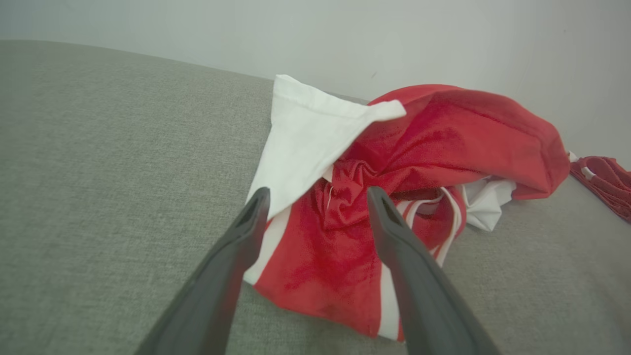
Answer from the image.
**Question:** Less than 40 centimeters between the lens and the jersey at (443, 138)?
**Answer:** yes

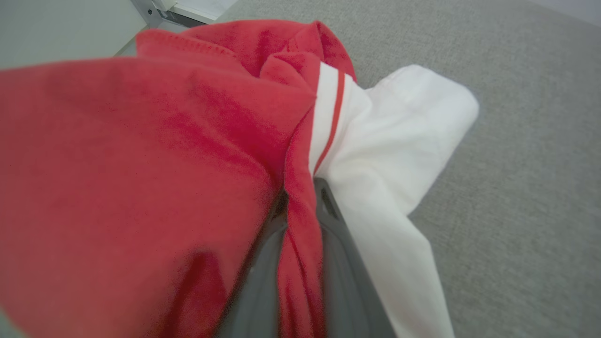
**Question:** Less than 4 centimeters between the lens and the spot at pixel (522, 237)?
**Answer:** no

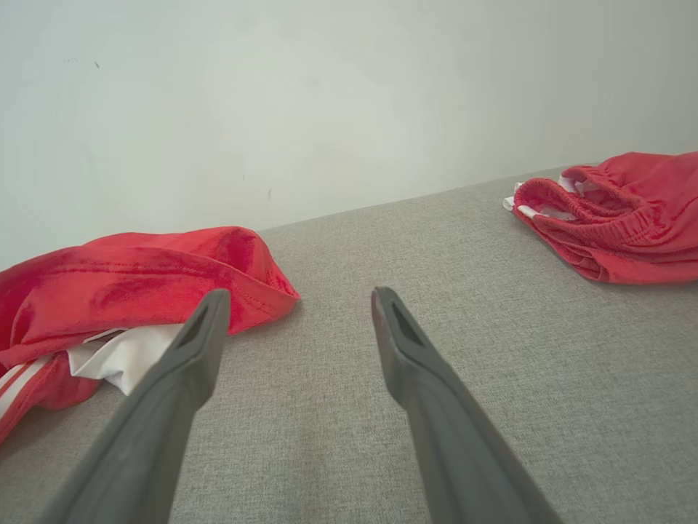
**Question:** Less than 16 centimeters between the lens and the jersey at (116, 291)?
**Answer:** no

